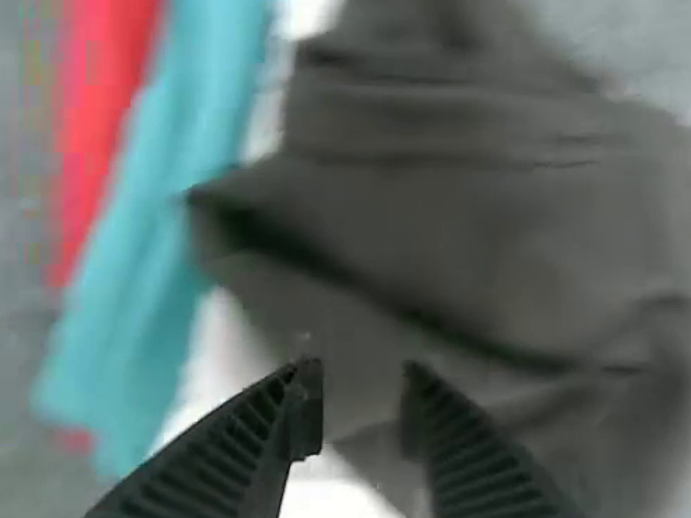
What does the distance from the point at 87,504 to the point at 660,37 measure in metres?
0.285

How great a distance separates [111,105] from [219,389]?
0.084m

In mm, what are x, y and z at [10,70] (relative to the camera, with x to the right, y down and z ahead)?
(-96, -54, 186)

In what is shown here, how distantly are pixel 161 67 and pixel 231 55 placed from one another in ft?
0.078

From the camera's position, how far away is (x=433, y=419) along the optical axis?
0.109 m

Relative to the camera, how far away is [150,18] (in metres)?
0.178

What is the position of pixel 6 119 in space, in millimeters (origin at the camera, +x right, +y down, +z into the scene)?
(-97, -40, 187)

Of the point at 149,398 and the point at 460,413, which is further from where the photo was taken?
the point at 149,398

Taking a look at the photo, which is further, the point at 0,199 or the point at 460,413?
the point at 0,199

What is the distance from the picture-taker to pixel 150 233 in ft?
0.567

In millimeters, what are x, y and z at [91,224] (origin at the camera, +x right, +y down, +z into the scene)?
(-72, -10, 184)

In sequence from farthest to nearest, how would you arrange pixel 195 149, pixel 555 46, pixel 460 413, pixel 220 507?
1. pixel 555 46
2. pixel 195 149
3. pixel 460 413
4. pixel 220 507

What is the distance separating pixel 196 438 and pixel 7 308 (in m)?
0.116

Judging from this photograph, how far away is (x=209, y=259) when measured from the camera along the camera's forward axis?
0.174 m

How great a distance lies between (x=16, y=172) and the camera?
0.188m

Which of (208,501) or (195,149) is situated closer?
(208,501)

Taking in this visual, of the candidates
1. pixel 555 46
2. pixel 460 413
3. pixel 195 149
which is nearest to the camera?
pixel 460 413

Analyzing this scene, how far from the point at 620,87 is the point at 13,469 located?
262mm

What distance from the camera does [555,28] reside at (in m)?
0.250

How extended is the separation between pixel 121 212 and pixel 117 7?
55mm

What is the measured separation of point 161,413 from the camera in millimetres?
173

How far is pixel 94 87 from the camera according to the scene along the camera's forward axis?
17.8cm

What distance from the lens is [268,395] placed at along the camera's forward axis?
0.117m
